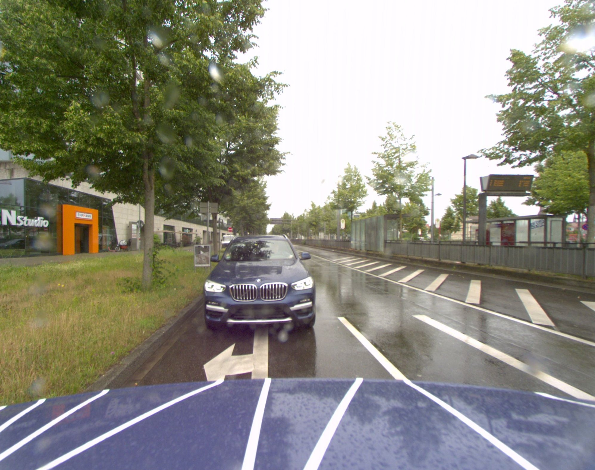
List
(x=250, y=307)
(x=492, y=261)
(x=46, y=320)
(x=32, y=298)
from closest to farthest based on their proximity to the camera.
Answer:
(x=250, y=307)
(x=46, y=320)
(x=32, y=298)
(x=492, y=261)

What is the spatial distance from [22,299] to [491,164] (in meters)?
13.8

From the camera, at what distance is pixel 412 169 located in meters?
17.2

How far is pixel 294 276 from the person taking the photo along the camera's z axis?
460 cm

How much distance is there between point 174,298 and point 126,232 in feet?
92.8

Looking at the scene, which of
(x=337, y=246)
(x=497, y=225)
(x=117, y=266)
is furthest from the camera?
(x=337, y=246)

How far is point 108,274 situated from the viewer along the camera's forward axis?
9.23 metres

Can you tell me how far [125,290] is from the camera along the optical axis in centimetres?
705

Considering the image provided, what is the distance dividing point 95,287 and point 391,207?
68.4 m

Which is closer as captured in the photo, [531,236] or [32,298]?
[32,298]

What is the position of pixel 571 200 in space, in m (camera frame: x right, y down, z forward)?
(18.07, -2.23, 20.37)

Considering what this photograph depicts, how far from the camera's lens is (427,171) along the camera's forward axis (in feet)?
60.0

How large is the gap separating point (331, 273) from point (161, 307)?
8.41 meters

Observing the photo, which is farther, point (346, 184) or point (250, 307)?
point (346, 184)

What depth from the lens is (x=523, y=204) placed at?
111 feet

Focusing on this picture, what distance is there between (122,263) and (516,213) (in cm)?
4526

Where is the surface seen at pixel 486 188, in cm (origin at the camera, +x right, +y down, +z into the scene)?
(705, -173, 1120)

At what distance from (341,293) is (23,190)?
21450mm

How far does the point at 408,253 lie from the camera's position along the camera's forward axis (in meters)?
16.2

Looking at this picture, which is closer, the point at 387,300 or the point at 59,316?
the point at 59,316

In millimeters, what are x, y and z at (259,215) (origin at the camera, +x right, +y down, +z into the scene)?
(-5383, -2559, 36022)

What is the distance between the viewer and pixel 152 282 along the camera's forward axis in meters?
6.59

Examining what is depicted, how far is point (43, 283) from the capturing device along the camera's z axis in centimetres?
725
